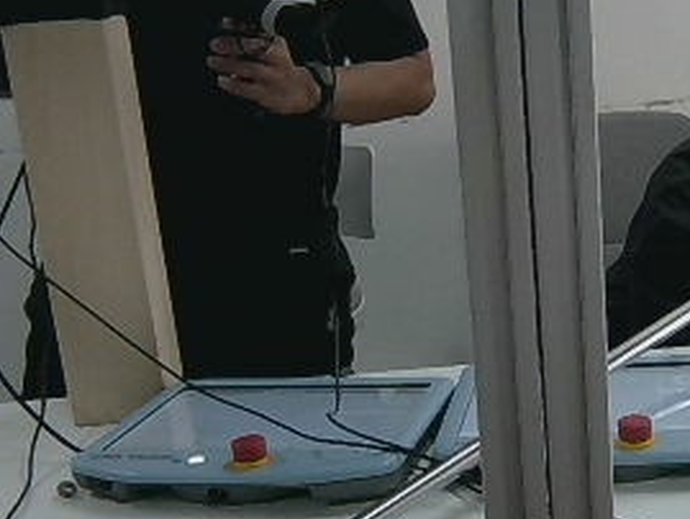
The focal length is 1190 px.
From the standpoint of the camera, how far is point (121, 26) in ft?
3.921

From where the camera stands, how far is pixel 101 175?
119.7cm

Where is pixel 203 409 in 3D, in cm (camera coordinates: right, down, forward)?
(-13.3, 14.4, 117.4)

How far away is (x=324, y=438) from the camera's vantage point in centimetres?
106.4

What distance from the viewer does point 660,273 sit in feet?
5.211

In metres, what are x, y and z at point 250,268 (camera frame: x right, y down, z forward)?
(-0.114, 0.012, 1.508)

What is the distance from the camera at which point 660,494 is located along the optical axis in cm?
92.7

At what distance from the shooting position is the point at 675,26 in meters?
2.399

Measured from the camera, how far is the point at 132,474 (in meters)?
1.040

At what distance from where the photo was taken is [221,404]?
1.183m

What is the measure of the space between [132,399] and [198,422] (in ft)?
0.448

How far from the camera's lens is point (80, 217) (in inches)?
47.56

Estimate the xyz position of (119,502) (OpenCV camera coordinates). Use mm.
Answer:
(-191, 209, 1059)
